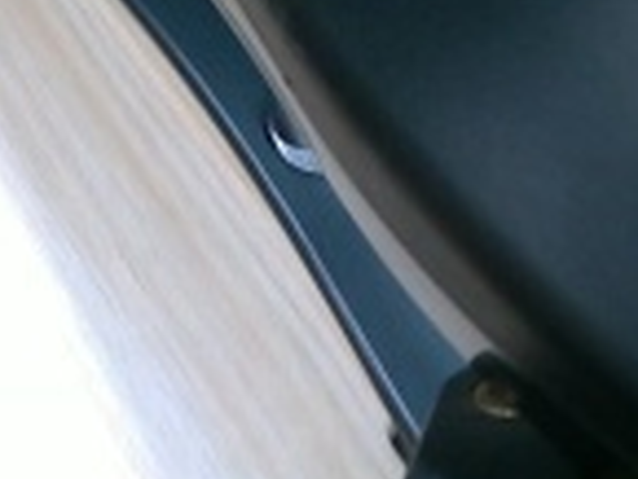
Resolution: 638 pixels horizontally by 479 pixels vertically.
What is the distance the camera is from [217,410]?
0.525ft

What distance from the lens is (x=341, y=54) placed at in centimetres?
8.4

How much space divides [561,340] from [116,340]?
109 millimetres

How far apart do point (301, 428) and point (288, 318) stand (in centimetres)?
1.8

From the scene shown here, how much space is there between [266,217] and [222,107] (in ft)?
0.069

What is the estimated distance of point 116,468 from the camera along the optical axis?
16.1cm

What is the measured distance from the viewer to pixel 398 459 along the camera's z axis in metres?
0.147

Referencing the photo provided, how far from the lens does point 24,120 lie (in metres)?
0.188

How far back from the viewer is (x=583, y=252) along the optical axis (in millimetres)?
71

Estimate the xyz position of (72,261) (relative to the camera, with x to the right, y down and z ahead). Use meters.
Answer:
(-0.040, 0.003, 0.176)

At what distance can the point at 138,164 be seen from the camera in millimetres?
180

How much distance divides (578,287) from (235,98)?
0.110m

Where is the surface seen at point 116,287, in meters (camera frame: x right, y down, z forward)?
(-0.032, 0.008, 0.172)

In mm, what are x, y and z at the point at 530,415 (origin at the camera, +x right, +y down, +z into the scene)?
(17, 14, 74)

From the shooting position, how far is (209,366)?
0.163m

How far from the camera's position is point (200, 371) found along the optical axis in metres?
0.163

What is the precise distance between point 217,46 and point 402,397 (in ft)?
0.234

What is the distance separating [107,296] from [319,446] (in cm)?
4.5
